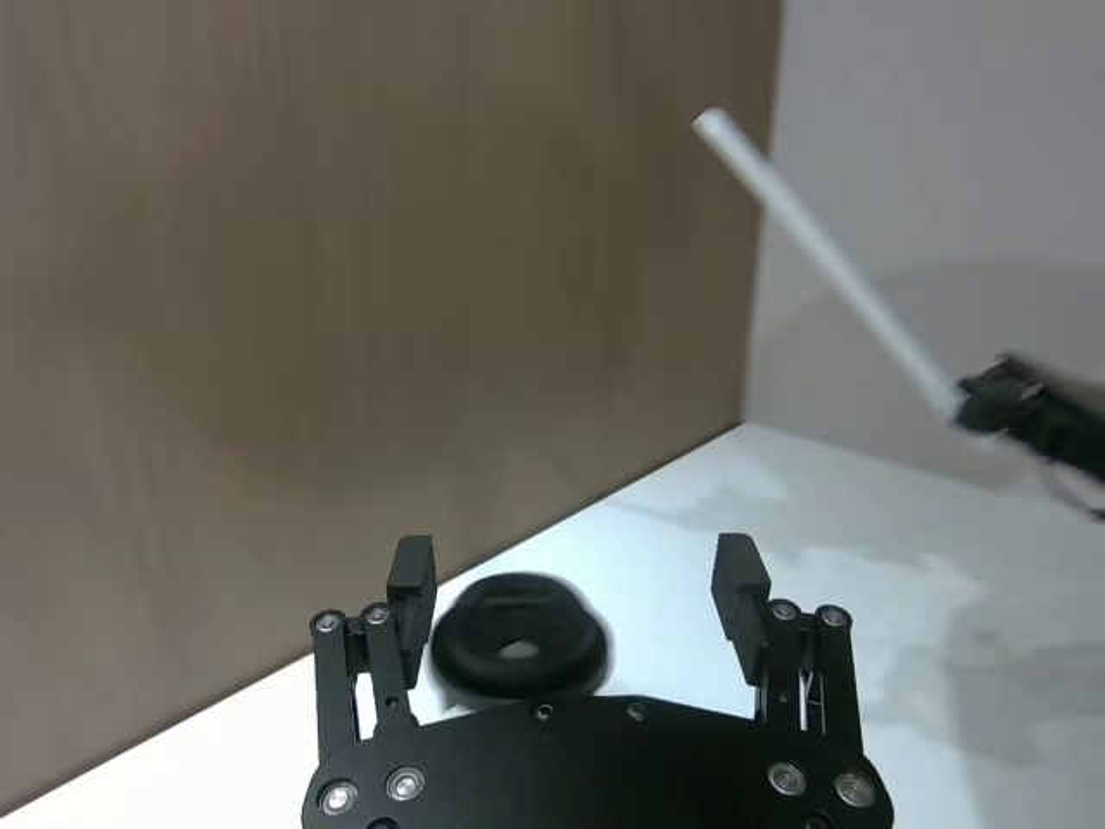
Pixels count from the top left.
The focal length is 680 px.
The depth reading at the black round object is 318 mm.
